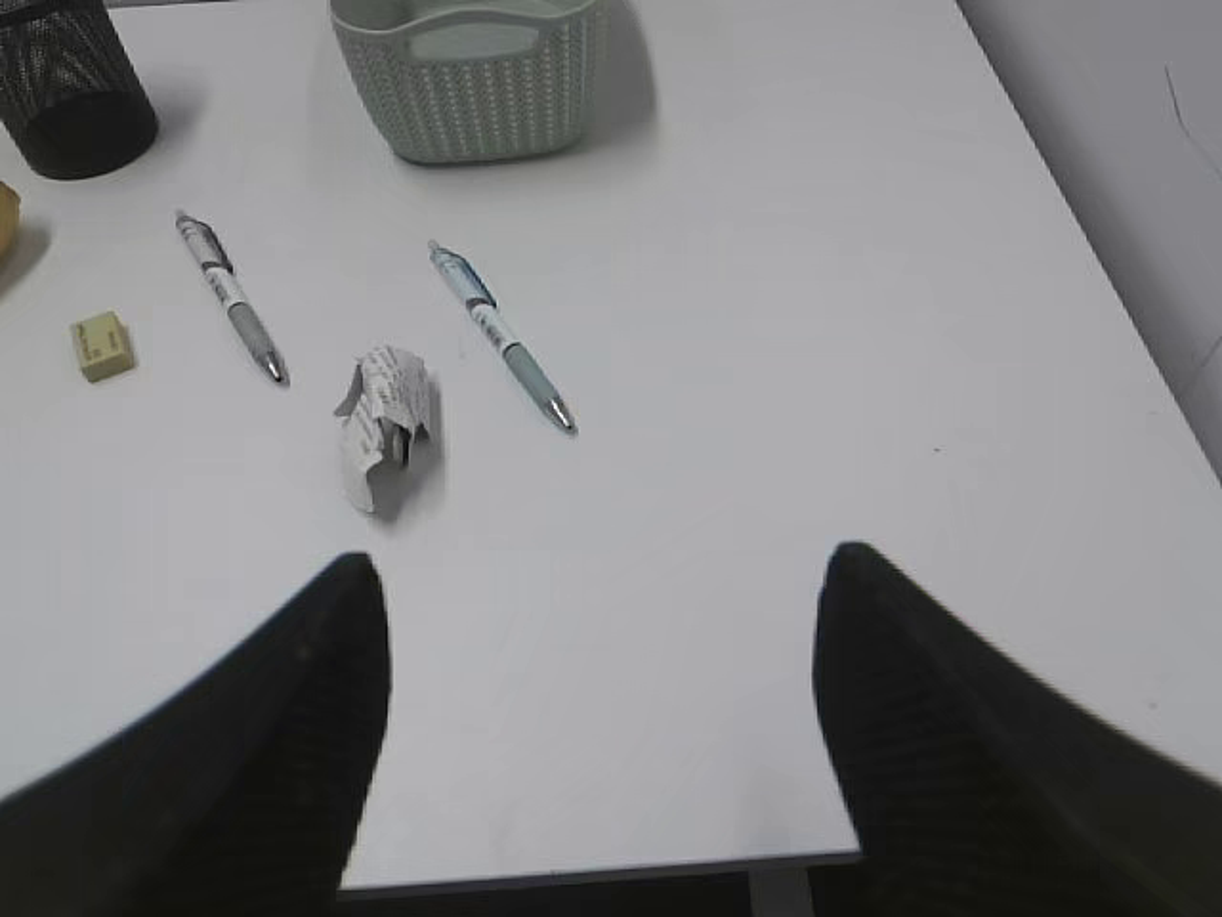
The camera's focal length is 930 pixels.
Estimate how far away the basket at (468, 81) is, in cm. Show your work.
True size ≈ 12.7 cm
Edges: (354, 82), (594, 82)
Apparent size = 594 − 354 = 240 px
Depth = focal length × true size / apparent size = 930 × 12.7 / 240 = 49.2 cm
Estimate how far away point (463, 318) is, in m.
0.466
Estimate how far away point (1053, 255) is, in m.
0.480
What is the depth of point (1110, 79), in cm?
50.8
